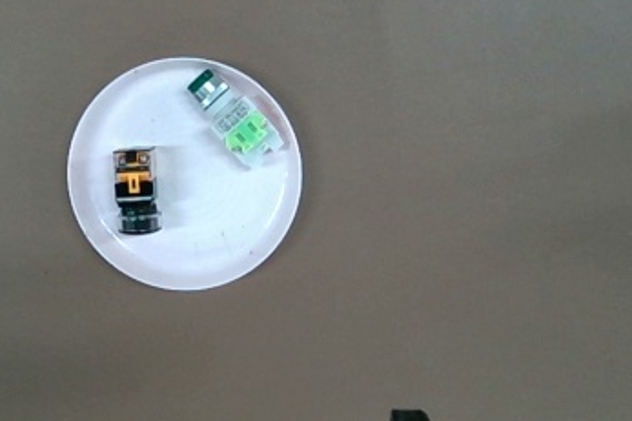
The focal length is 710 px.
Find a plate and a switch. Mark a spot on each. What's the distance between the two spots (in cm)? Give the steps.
Plate: pixel (208, 254), depth ~ 57.7 cm
Switch: pixel (137, 192), depth ~ 54.3 cm
Offset across the image ~ 7.5 cm
Depth offset = 57.7 - 54.3 = 3.4 cm
Straight-line distance = sqrt(offset across the image**2 + depth offset**2) = sqrt(7.5**2 + 3.4**2) = 8.2 cm
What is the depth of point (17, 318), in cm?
58.8
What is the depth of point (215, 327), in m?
0.585
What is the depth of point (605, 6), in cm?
55.4
